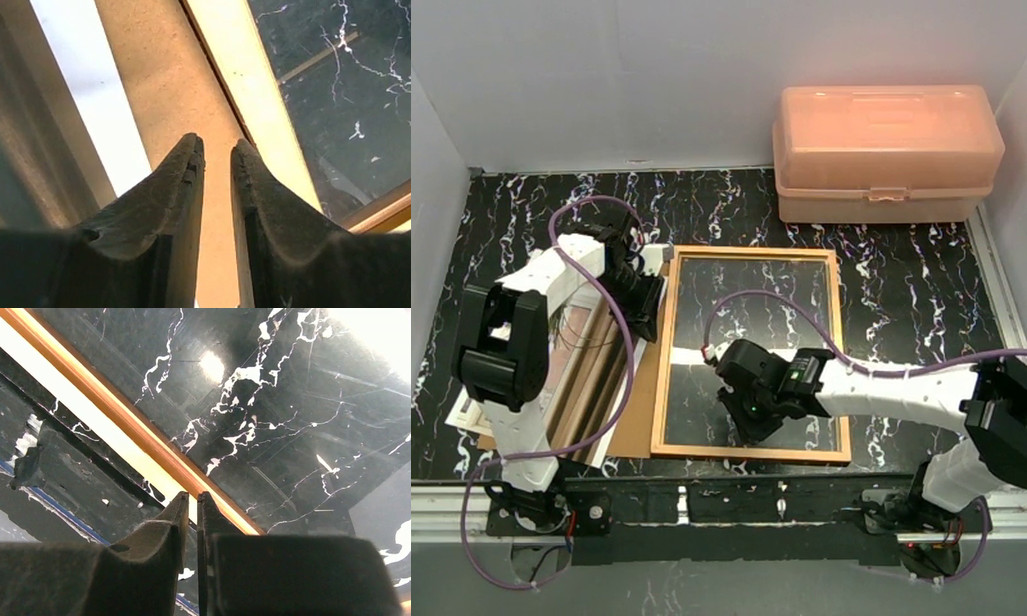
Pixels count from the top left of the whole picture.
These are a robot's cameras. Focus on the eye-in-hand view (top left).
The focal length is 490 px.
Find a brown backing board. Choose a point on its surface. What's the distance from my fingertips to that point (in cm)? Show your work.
Where the fingertips would meet: at (214, 143), depth ≈ 14.9 cm
Brown backing board: at (148, 12), depth ≈ 15.4 cm
Forward = object depth - fingertip depth = 15.4 - 14.9 = 0.5 cm
Right of the fingertips ≈ -2.1 cm
Down from the fingertips ≈ -4.0 cm
Straight-line distance = √(forward² + right² + down²) = √(0.5² + (-2.1)² + (-4.0)²) = 4.5 cm
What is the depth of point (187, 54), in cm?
17.0
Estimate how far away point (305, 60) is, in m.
0.204
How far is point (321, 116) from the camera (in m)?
0.232
